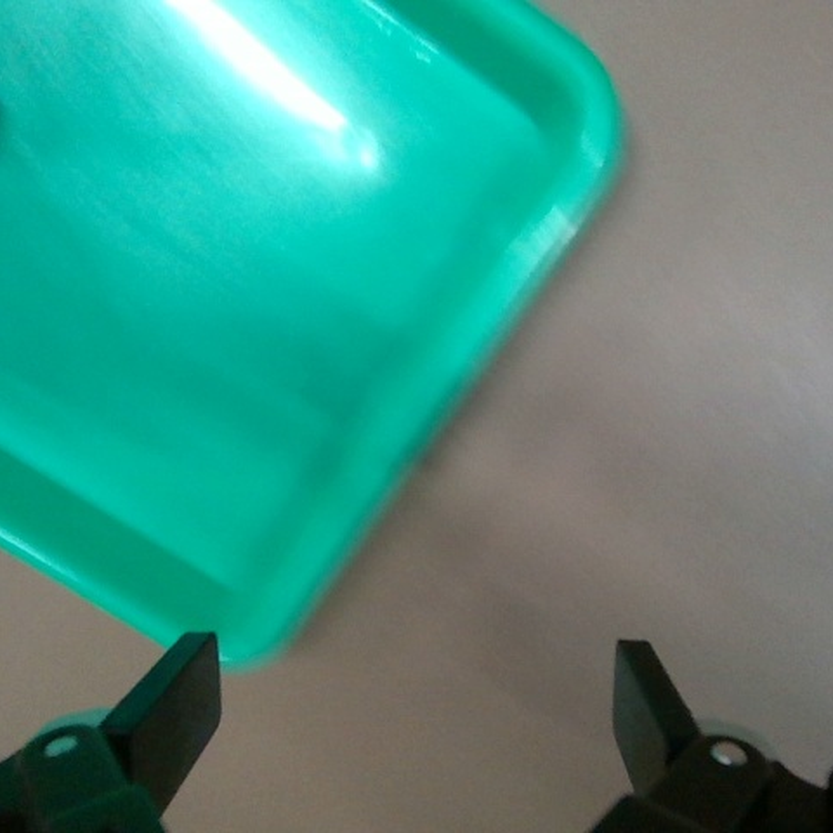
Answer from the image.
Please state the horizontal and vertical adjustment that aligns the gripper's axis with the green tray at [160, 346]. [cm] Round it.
10 cm left, then 8 cm up
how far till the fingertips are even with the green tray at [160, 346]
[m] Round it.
0.09 m
